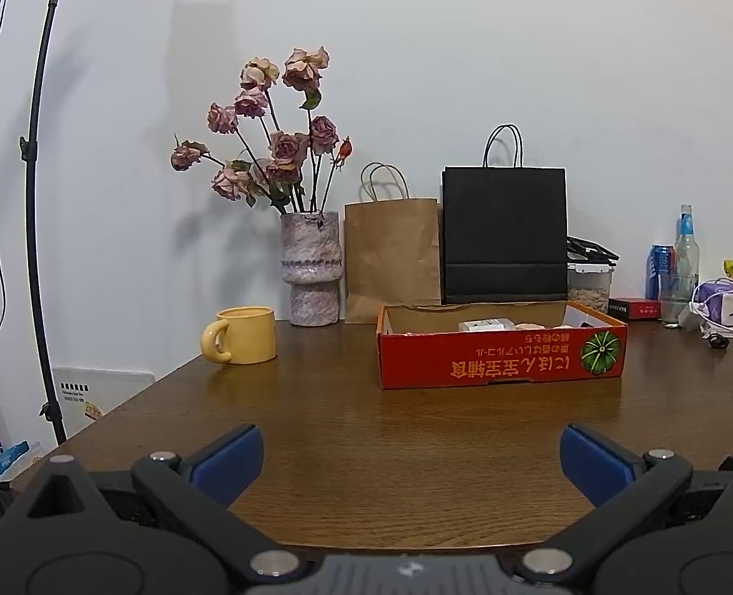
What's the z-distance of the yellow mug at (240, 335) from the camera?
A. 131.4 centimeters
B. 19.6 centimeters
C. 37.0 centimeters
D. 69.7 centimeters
D
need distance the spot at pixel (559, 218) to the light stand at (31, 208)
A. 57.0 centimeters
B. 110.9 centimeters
B
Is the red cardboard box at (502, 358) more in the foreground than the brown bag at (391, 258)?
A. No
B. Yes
B
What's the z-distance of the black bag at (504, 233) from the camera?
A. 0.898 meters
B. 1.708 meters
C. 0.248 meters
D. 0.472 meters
A
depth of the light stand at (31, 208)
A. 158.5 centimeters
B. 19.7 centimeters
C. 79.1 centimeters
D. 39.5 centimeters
C
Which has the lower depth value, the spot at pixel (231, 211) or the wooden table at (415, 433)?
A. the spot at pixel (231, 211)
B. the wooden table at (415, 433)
B
